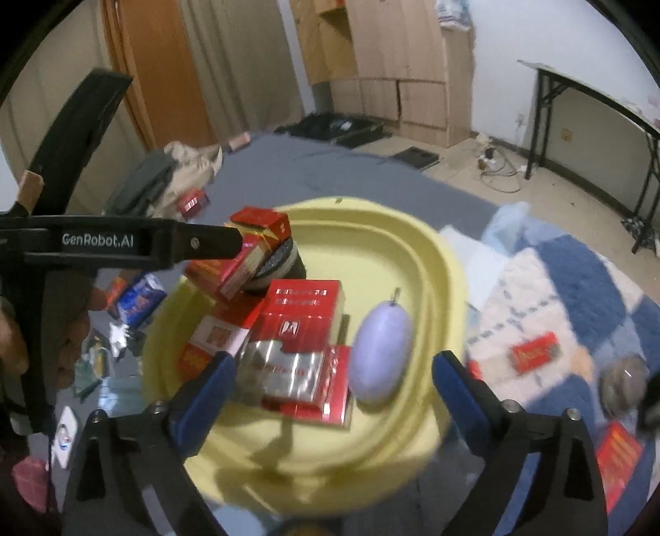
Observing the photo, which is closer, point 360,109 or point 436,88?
point 436,88

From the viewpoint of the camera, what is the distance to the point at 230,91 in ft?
4.69

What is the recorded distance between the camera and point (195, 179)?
45.2 cm

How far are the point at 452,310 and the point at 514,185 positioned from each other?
1.50 metres

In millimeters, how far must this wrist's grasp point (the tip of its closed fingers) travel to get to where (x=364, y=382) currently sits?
28

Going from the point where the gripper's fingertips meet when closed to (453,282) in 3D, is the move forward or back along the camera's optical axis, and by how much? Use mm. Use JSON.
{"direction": "forward", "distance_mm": 35}

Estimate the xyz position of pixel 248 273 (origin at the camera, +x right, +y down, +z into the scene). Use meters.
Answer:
(-0.067, -0.016, 0.205)

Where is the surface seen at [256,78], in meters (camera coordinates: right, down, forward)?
(-0.587, -1.719, 1.484)

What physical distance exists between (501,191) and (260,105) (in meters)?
1.89

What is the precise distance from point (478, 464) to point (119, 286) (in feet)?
1.57

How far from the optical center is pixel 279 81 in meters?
1.62

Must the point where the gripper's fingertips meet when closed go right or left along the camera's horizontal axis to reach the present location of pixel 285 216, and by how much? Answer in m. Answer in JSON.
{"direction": "left", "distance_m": 0.040}

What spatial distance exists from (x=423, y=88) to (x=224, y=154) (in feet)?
4.97

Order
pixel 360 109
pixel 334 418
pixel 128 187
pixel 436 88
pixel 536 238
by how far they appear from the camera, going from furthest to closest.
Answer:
pixel 360 109 → pixel 436 88 → pixel 128 187 → pixel 536 238 → pixel 334 418

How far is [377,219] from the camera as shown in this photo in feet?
0.78

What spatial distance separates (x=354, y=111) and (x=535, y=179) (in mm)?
1538

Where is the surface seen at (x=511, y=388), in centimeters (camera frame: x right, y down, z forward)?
(13.3, 7.0, 14.6)

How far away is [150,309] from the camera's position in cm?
29.1

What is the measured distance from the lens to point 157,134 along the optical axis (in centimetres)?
123.8

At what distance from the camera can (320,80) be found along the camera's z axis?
1.65 metres

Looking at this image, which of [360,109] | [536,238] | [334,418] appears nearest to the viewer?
[334,418]

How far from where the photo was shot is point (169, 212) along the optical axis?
41.4 centimetres

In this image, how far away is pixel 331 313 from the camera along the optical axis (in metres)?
0.18

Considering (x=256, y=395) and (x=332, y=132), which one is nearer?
(x=256, y=395)

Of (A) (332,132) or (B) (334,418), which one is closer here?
(B) (334,418)

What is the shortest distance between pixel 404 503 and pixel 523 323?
167 mm

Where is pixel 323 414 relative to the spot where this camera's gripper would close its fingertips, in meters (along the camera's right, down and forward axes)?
(-0.006, 0.043, 0.028)
